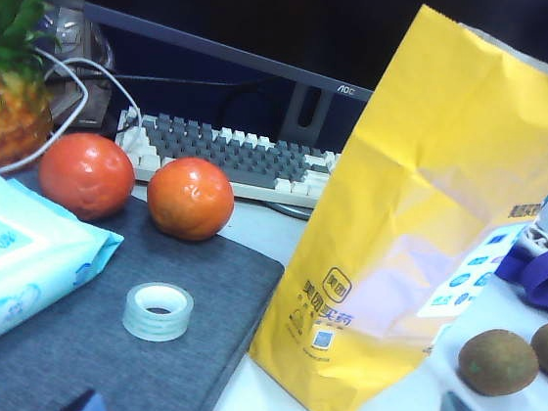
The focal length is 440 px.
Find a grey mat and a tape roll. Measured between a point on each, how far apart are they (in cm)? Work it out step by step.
Grey mat: pixel (139, 376), depth ≈ 28.6 cm
Tape roll: pixel (159, 311), depth ≈ 33.3 cm
Difference in the image plane ≈ 3.2 cm
Depth difference = 33.3 − 28.6 = 4.7 cm
Distance = √(difference in the image plane² + depth difference²) = √(3.2² + 4.7²) = 5.7 cm
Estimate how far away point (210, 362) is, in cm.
31.6
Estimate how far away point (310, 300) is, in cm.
30.1
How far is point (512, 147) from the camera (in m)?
0.22
